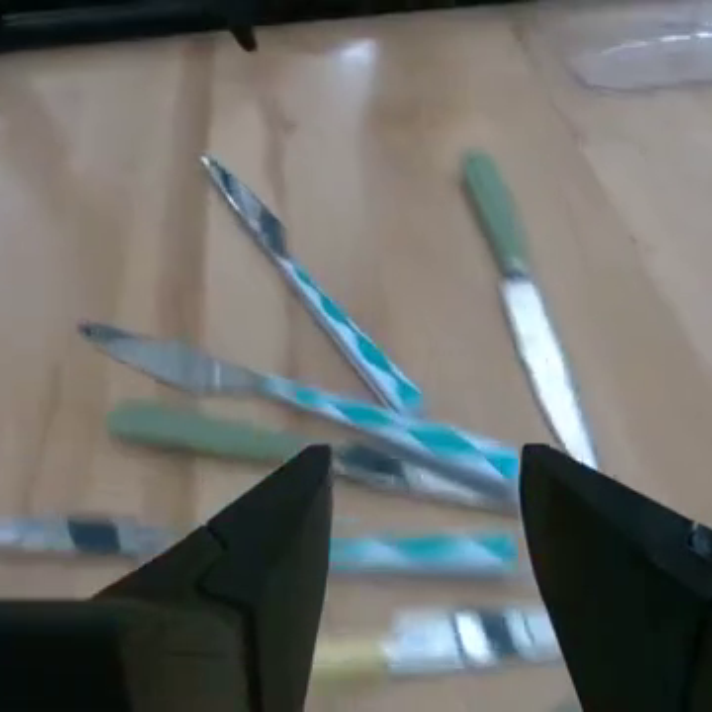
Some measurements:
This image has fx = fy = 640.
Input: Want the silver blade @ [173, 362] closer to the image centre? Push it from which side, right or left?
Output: left
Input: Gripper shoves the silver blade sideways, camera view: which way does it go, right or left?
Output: left
